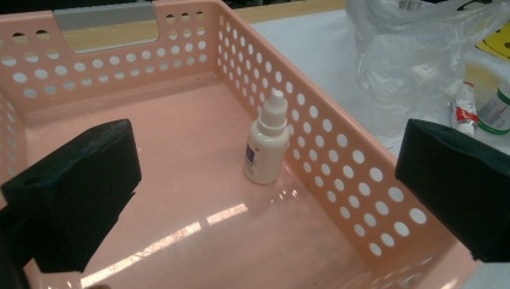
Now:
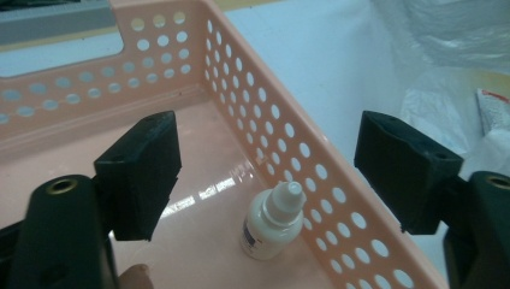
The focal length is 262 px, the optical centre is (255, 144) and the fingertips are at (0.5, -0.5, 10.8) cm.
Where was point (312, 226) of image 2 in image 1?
[299, 154]
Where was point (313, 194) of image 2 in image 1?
[298, 122]
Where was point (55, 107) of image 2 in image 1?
[107, 81]
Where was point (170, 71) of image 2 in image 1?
[191, 59]
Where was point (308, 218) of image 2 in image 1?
[296, 148]
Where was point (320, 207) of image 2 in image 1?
[303, 131]
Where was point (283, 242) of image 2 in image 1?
[276, 149]
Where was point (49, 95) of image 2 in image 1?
[104, 70]
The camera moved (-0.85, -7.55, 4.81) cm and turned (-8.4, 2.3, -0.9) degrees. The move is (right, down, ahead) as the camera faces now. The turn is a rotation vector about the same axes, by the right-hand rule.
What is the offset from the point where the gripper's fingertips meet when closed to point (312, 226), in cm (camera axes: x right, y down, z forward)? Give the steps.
Same point in image 1: (299, 154)
Lens distortion: small
Without the rotation = (299, 154) rotated by (8.4, -2.3, 0.9) degrees = (289, 116)
Disparity in y = 116 − 226 = -110 px
Pixels from centre = 116 − 144 = -28 px
Depth = (focal length × move down − pixels from centre × move ahead) / disparity = (262 × (-7.55) − (-28) × 4.81) / (-110) = (-1978.1 − (-134.68)) / (-110) = -1843.42 / (-110) = 16.8 cm
Right of the camera = (x − centre x) × depth / focal length = (312 − 255) × 16.8 / 262 = 3.7 cm
Down from the camera = (y − centre y) × depth / focal length = (226 − 144) × 16.8 / 262 = 5.3 cm
Offset = (right, down, depth) − fingertips = (3.7, 5.3, 16.8) − (0.5, -0.5, 10.8) = (3.2, 5.8, 6.0) cm
Is that point where the fingertips would close? no
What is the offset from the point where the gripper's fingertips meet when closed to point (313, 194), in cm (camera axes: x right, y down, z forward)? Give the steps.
Same point in image 1: (298, 122)
Lens distortion: small
Without the rotation = (298, 122) rotated by (8.4, -2.3, 0.9) degrees = (289, 83)
Disparity in y = 83 − 194 = -111 px
Pixels from centre = 83 − 144 = -61 px
Depth = (focal length × move down − pixels from centre × move ahead) / disparity = (262 × (-7.55) − (-61) × 4.81) / (-111) = (-1978.1 − (-293.41)) / (-111) = -1684.69 / (-111) = 15.2 cm
Right of the camera = (x − centre x) × depth / focal length = (313 − 255) × 15.2 / 262 = 3.4 cm
Down from the camera = (y − centre y) × depth / focal length = (194 − 144) × 15.2 / 262 = 2.9 cm
Offset = (right, down, depth) − fingertips = (3.4, 2.9, 15.2) − (0.5, -0.5, 10.8) = (2.9, 3.4, 4.4) cm
Is that point where the fingertips would close? no
